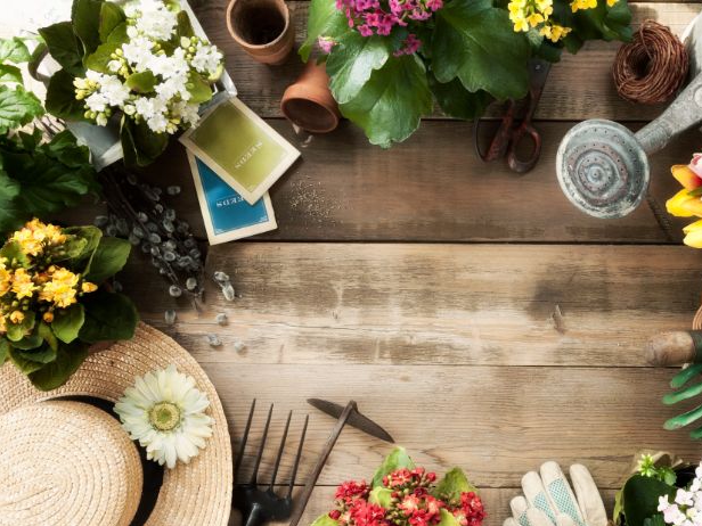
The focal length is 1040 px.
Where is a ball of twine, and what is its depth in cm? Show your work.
Location: (651, 65)
Edge pixels: (631, 100), (669, 30)
Apparent size = sqrt((669 - 631)**2 + (100 - 30)**2) = 80 px
True size ~ 9.2 cm
Depth = focal length * true size / apparent size = 1040 * 9.2 / 80 = 119.6 cm
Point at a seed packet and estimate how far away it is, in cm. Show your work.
Location: (241, 148)
Edge pixels: (200, 121), (280, 175)
Apparent size = sqrt((280 - 200)**2 + (175 - 121)**2) = 97 px
True size ~ 11.7 cm
Depth = focal length * true size / apparent size = 1040 * 11.7 / 97 = 125.4 cm
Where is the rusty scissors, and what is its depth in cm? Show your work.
Location: (517, 124)
Edge pixels: (506, 162), (544, 60)
Apparent size = sqrt((544 - 506)**2 + (162 - 60)**2) = 109 px
True size ~ 12.8 cm
Depth = focal length * true size / apparent size = 1040 * 12.8 / 109 = 122.1 cm
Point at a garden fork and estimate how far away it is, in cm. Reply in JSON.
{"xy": [256, 500], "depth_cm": 122.2}
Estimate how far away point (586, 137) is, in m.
1.149
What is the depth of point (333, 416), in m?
1.243
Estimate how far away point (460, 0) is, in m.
1.040
